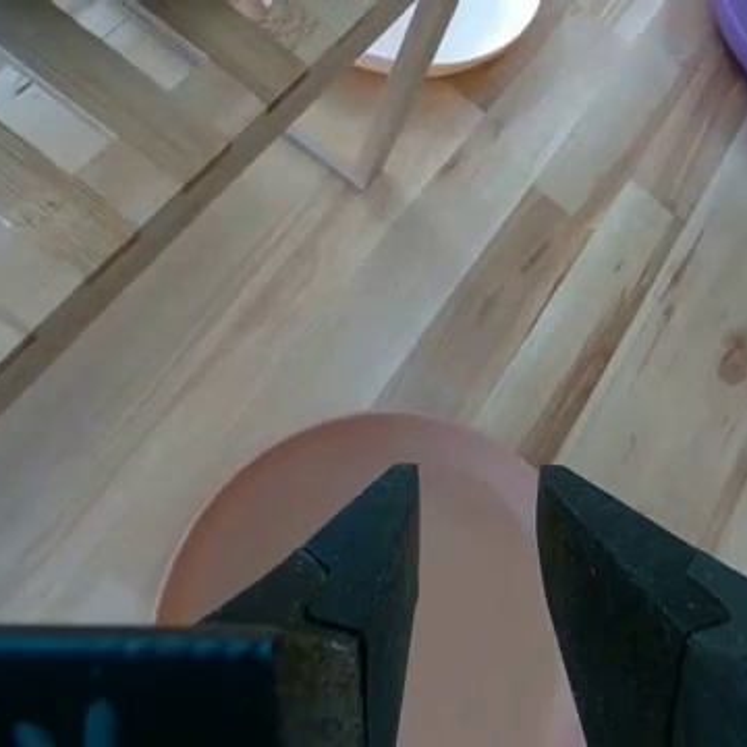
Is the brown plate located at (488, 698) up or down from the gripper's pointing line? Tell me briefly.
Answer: The gripper should go down.
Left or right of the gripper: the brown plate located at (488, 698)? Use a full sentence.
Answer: To reach the brown plate located at (488, 698), the hand has to go right.
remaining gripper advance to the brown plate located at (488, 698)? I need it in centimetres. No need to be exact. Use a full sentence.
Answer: The approach depth from the fingertips to the brown plate located at (488, 698) is about 13 centimetres.
